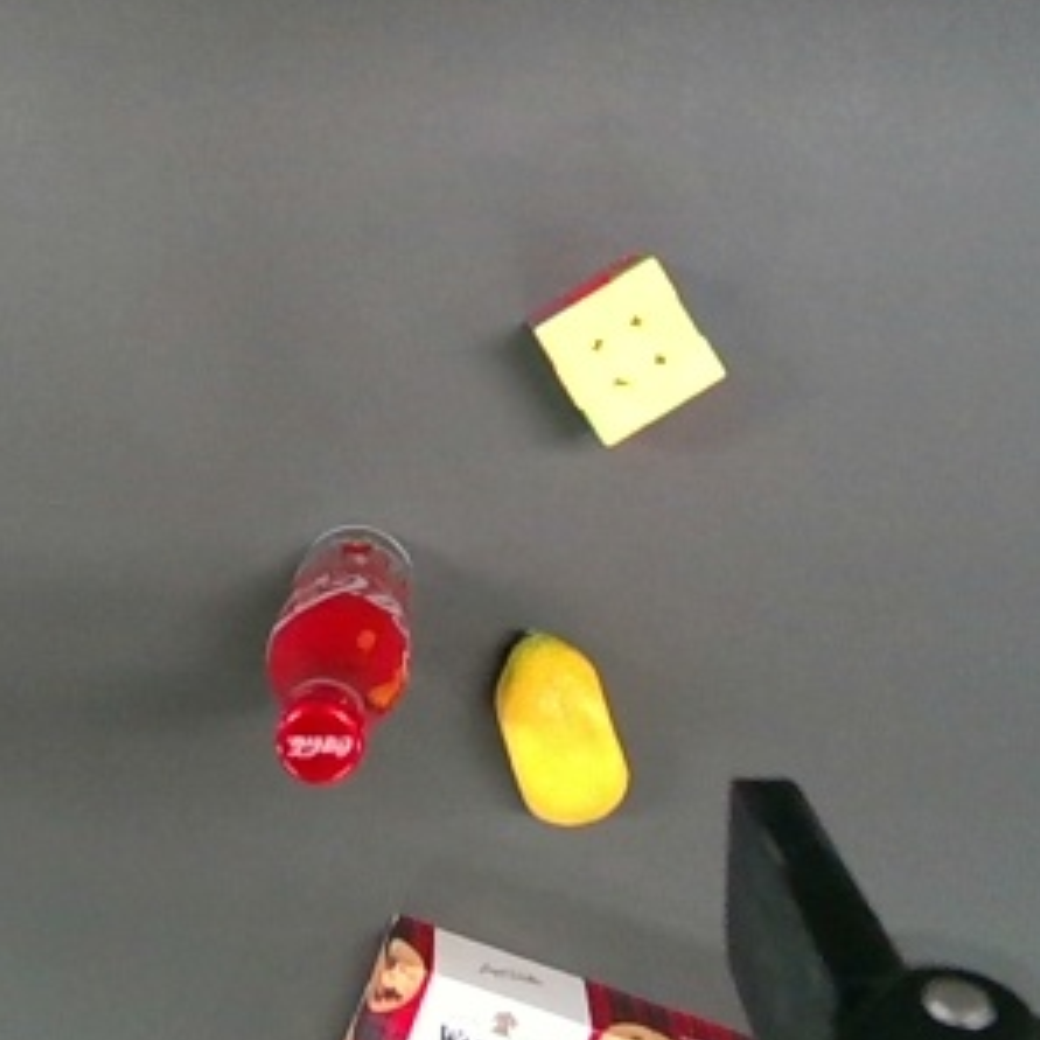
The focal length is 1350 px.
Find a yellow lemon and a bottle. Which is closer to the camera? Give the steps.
Yellow lemon: at (569, 761), depth: about 56.4 cm
Bottle: at (341, 628), depth: about 47.5 cm
Comparison: 47.5 < 56.4
Closer to the camera: bottle
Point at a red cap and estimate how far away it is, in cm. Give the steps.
Location: (327, 726)
Edges: (322, 684), (322, 782)
Apparent size = 782 - 684 = 98 px
True size: about 3.1 cm
Distance = focal length * true size / apparent size = 1350 * 3.1 / 98 = 42.7 cm
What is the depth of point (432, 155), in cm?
59.0
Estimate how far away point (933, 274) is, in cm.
59.1
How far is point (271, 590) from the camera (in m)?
0.61
